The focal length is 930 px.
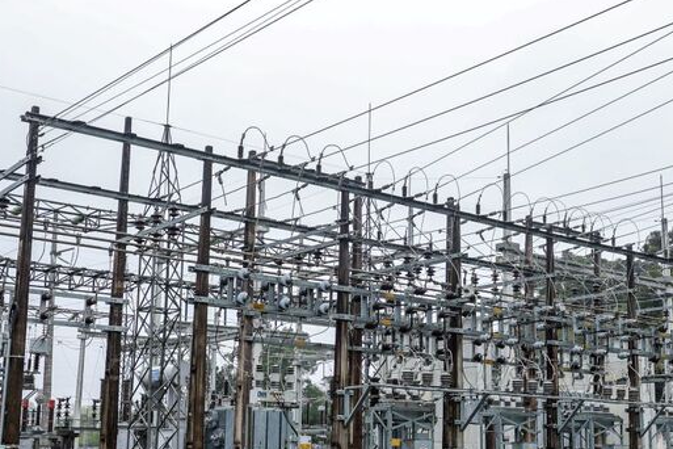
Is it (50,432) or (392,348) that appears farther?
(50,432)

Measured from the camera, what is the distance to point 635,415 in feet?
76.5

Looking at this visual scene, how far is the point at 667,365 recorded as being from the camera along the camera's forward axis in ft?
82.8

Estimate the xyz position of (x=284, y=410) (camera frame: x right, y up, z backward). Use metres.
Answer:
(-1.11, -3.95, -19.48)

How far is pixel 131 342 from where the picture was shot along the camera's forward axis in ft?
96.9

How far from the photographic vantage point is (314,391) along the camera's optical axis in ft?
167

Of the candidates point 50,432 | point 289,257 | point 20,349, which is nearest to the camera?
point 20,349

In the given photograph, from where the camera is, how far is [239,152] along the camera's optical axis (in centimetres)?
1686

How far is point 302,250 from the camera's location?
1999cm

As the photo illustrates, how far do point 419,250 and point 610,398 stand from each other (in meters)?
7.05

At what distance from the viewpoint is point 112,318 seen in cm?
1877

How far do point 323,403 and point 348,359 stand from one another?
1894cm

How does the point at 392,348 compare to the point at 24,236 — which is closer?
the point at 24,236

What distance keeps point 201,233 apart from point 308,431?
290 inches

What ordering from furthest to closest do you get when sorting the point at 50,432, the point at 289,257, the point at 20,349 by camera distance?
the point at 50,432
the point at 289,257
the point at 20,349

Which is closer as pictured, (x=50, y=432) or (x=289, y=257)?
(x=289, y=257)

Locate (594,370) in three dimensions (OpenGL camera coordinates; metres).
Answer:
(6.60, -3.74, -23.26)

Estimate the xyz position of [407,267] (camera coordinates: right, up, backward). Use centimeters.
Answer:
(158, -96, -2048)

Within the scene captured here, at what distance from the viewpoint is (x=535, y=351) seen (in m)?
22.7

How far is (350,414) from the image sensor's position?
18033 millimetres

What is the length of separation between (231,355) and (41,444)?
15682mm

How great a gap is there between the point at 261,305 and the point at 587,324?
9.80m

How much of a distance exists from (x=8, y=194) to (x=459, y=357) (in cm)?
1024
